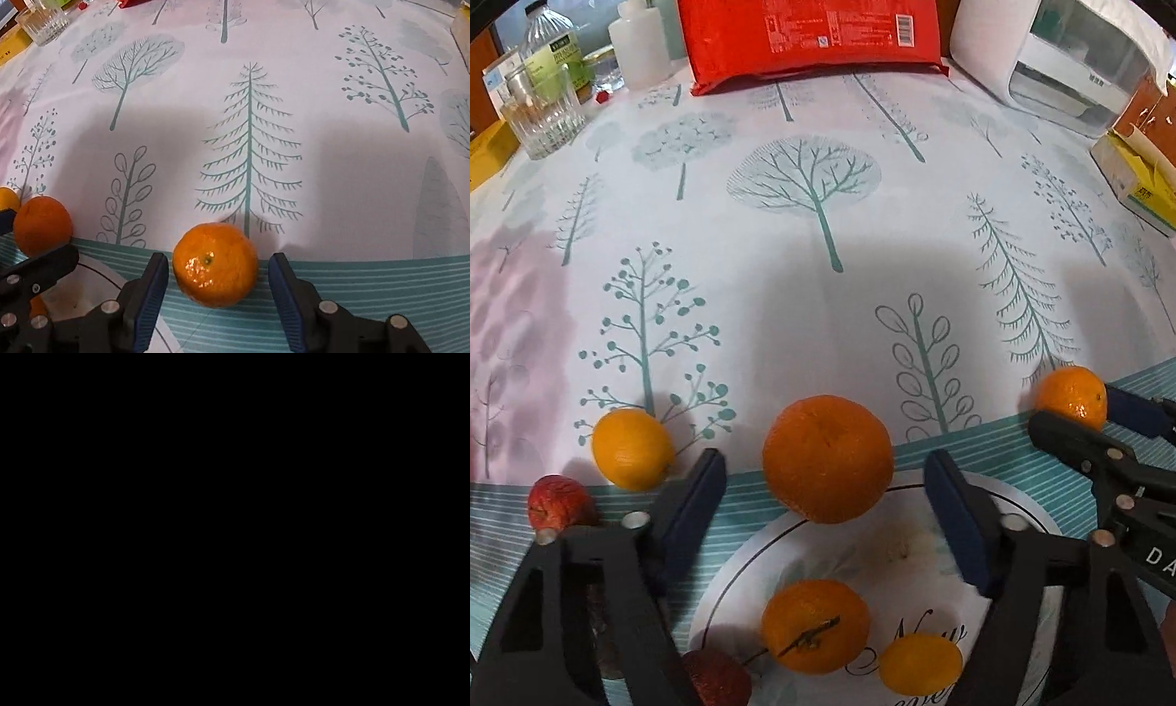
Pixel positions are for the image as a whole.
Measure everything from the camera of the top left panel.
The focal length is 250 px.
1. I'd like to know the width of the mandarin located at [214, 264].
38 mm
2. What's the camera's distance to the mandarin located at [214, 264]?
99 mm
